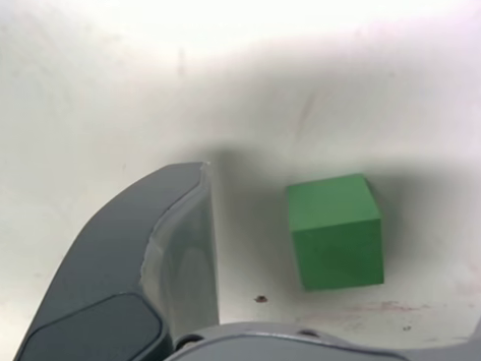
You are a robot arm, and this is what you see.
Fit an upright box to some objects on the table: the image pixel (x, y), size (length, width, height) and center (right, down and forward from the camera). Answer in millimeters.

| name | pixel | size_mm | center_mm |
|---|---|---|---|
| green cube | [335, 224] | [40, 38, 39] | [45, 24, 198] |

